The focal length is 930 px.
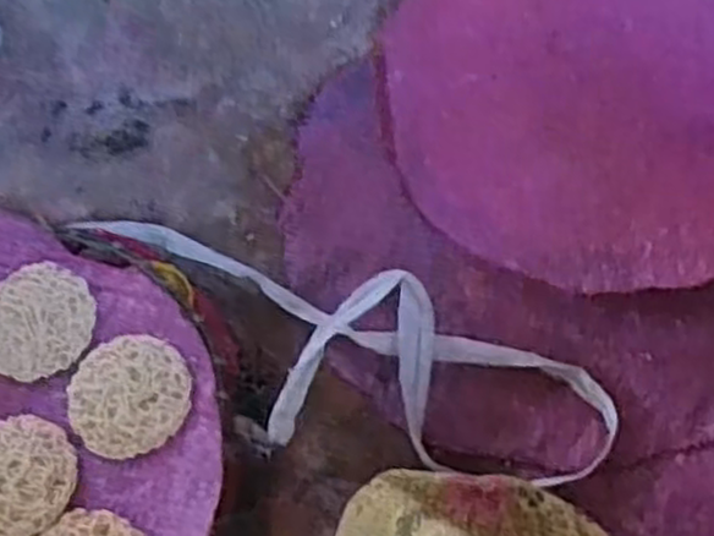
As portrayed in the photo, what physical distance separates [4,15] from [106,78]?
0.11 metres

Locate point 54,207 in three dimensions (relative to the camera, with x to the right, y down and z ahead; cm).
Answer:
(-22.4, -4.5, 68.2)

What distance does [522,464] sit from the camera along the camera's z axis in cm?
58.5

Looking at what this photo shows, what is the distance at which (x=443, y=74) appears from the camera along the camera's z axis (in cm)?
70.4

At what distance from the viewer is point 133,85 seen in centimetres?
73.8

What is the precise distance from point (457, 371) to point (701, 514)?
17.1cm

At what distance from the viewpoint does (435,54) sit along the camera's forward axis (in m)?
0.71

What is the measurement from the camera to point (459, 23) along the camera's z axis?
28.48 inches

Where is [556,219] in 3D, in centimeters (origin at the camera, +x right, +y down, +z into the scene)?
(13.8, -3.3, 64.3)

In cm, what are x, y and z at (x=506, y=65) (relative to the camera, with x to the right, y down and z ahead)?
(11.3, -15.3, 70.5)

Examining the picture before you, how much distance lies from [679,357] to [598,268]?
0.08 m

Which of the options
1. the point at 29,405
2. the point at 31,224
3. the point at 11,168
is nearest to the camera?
the point at 29,405

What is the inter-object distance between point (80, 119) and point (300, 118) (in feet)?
0.57

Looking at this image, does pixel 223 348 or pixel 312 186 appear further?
pixel 312 186

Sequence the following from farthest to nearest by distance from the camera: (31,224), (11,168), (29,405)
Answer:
(11,168) → (31,224) → (29,405)

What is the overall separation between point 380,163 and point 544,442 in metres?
0.23

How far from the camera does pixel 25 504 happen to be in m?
0.55

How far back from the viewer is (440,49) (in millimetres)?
713

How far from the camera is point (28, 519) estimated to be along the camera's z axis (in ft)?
1.79

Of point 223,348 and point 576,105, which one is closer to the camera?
point 223,348

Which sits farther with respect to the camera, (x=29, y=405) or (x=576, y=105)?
(x=576, y=105)

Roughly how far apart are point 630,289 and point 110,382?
1.120 ft

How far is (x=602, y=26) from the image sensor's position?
0.72 m
